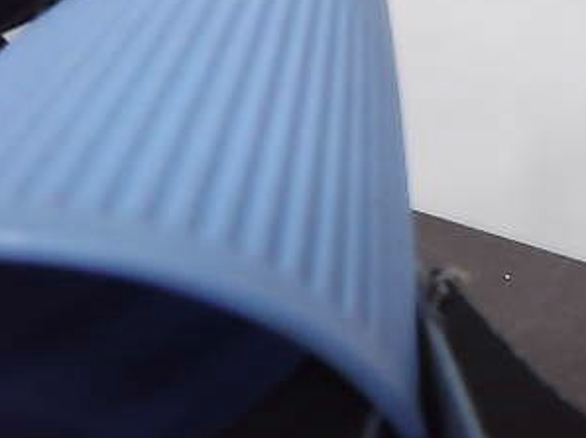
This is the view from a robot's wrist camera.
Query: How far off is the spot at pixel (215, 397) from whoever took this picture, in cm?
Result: 16.7 centimetres, roughly.
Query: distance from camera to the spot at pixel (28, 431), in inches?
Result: 5.9 inches, roughly.
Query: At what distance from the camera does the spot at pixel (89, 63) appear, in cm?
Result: Depth: 11.3 centimetres.
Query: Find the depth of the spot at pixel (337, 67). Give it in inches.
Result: 5.0 inches, roughly.
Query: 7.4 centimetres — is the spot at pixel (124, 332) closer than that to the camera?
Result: no
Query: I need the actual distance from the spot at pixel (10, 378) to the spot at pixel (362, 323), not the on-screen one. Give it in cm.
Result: Roughly 7.6 centimetres in a straight line.
